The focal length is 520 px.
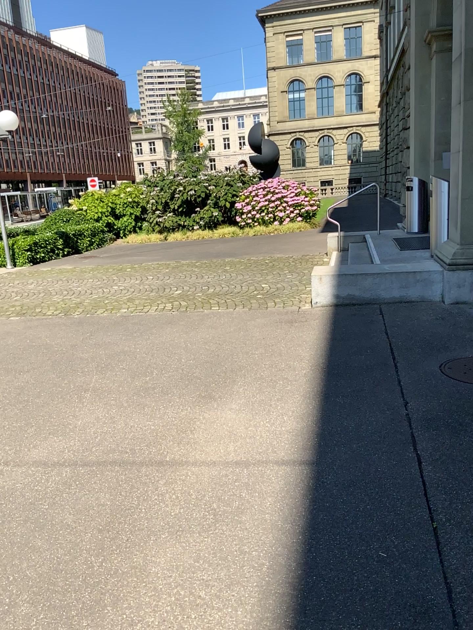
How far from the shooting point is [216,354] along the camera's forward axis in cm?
492

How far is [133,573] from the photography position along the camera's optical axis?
216 centimetres

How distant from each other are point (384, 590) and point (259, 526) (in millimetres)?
628

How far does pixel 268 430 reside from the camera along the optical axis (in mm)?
3342

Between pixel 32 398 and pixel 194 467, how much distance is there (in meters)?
1.76

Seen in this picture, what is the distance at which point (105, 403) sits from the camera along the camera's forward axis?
3.92 m

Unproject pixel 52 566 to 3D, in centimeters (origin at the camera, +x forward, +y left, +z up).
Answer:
(223, 78, -110)

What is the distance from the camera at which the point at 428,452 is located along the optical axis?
2.91 metres

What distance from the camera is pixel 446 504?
8.03 ft

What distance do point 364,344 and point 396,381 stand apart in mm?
890

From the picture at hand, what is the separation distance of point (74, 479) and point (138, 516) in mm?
574

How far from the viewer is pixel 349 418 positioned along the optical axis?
3.39 m

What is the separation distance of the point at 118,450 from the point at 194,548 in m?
1.08

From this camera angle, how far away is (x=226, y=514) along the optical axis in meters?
2.52

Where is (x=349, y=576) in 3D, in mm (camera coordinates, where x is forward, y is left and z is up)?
(2059, -449, -1053)

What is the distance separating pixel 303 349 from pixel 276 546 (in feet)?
8.74

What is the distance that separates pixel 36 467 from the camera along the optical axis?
308cm

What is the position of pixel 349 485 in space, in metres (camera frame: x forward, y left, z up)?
(2.66, -0.58, -0.90)
